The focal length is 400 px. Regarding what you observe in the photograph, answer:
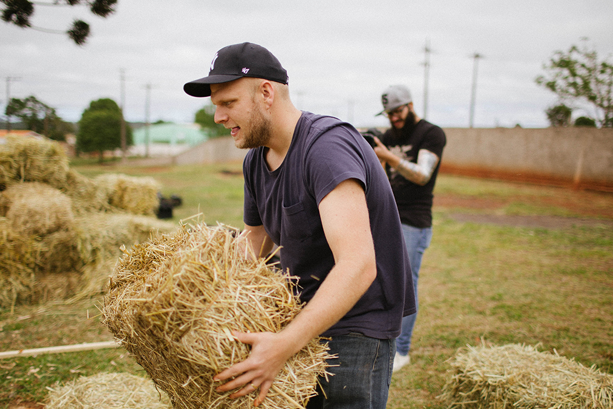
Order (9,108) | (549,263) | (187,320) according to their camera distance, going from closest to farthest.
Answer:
(187,320)
(549,263)
(9,108)

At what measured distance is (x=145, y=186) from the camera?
8731 millimetres

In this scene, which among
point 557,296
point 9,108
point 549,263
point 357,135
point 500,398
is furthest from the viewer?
point 9,108

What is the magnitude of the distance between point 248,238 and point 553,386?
2.39 m

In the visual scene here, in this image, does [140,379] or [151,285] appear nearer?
[151,285]

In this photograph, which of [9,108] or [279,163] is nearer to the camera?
[279,163]

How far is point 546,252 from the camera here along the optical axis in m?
7.60

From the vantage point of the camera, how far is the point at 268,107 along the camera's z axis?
1645mm

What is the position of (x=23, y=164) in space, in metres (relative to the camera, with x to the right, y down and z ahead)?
(-4.26, -0.59, 6.10)

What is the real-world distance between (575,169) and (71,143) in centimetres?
4971

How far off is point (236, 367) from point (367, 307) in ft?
1.97

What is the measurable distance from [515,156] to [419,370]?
18388 millimetres

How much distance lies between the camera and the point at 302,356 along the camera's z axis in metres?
1.49

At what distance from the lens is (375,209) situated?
5.26 ft

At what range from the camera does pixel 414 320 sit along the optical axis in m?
3.61

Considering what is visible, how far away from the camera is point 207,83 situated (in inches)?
59.5

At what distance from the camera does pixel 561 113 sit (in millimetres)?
27889

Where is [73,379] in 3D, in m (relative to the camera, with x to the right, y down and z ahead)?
(-1.97, 1.49, 3.39)

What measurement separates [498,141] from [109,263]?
19.7 metres

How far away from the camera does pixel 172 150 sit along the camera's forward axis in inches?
2367

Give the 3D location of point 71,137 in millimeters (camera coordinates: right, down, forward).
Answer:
(-27799, -7975, 47917)

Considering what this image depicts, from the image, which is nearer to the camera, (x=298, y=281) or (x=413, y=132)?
(x=298, y=281)

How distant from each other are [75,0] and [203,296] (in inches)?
385
